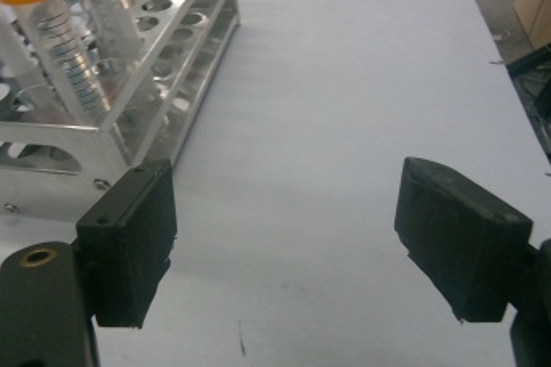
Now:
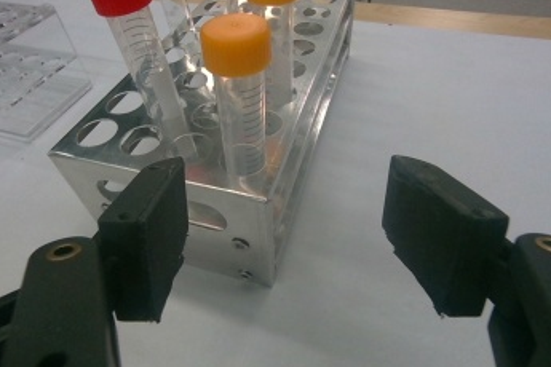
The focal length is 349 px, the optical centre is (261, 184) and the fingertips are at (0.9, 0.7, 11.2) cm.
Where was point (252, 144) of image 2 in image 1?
[77, 78]
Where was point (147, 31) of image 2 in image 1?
out of view
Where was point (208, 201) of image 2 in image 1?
[52, 142]
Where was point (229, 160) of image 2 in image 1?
[64, 99]
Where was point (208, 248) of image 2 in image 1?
[70, 196]
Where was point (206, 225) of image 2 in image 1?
[63, 171]
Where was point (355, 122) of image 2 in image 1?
[241, 80]
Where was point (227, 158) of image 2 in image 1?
[63, 98]
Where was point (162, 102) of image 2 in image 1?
[5, 59]
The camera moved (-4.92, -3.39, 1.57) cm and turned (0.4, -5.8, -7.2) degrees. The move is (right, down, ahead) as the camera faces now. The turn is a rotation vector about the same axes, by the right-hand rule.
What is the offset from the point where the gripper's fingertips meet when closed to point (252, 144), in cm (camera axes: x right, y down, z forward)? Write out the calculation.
Same point in image 1: (77, 78)
Lens distortion: small
With the camera's turn undone = (77, 78) rotated by (-0.4, 5.8, 7.2) degrees = (134, 66)
Parallax in x = 134 - 252 = -118 px
Pixels from centre = 134 - 261 = -127 px
Depth = (focal length * move right - pixels from centre * move ahead) / parallax = (349 * (-4.92) - (-127) * 1.57) / (-118) = (-1717.08 - (-199.39)) / (-118) = -1517.69 / (-118) = 12.9 cm
Right of the camera = (x - centre x) * depth / focal length = (252 - 261) * 12.9 / 349 = -0.3 cm
Down from the camera = (y - centre y) * depth / focal length = (144 - 184) * 12.9 / 349 = -1.5 cm
Offset = (right, down, depth) - fingertips = (-0.3, -1.5, 12.9) - (0.9, 0.7, 11.2) = (-1.2, -2.2, 1.7) cm
If I closed now, would that point be between the fingertips? no
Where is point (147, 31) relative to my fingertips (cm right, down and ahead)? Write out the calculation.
Same point in image 1: out of view, so can't triangulate
Depth: about 13.1 cm
Right of the camera = (x - centre x) * depth / focal length = (147 - 261) * 13.1 / 349 = -4.3 cm
Down from the camera = (y - centre y) * depth / focal length = (31 - 184) * 13.1 / 349 = -5.7 cm
Offset = (right, down, depth) - fingertips = (-4.3, -5.7, 13.1) - (0.9, 0.7, 11.2) = (-5.2, -6.4, 1.9) cm
If I closed now, would that point be between the fingertips? no
